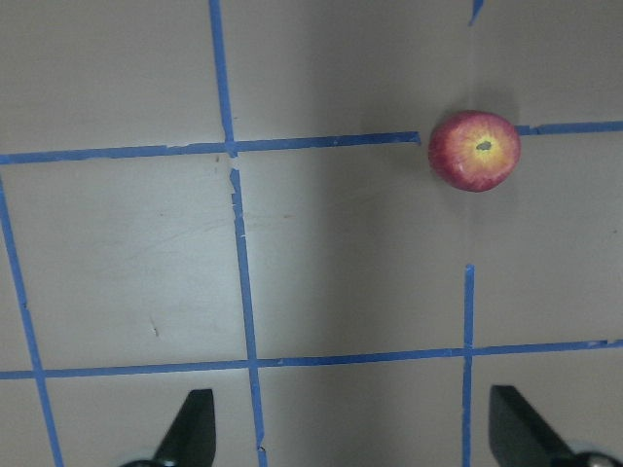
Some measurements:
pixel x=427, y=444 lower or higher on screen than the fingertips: lower
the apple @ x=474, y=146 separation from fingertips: 11.5 in
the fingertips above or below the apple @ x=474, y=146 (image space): below
